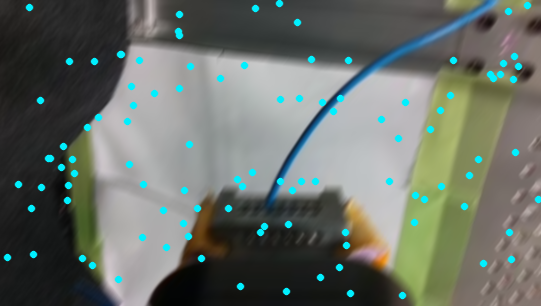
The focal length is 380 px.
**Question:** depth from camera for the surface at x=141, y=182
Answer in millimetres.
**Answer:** Approximately 466 millimeters

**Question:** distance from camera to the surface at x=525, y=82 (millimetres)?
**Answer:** Approximately 261 millimeters

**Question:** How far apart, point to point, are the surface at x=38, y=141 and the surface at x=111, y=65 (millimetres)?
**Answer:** Approximately 104 millimeters

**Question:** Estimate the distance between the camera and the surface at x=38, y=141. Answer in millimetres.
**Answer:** Approximately 385 millimeters

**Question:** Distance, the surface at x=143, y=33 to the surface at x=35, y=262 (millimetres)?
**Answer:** Approximately 316 millimeters

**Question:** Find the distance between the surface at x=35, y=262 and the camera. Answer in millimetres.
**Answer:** Approximately 480 millimeters

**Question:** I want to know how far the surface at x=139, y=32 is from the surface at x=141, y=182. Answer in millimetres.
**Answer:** Approximately 174 millimeters

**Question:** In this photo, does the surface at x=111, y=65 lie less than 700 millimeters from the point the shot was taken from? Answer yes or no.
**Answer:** Yes

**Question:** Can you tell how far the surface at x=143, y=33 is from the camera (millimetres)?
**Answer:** Approximately 395 millimeters

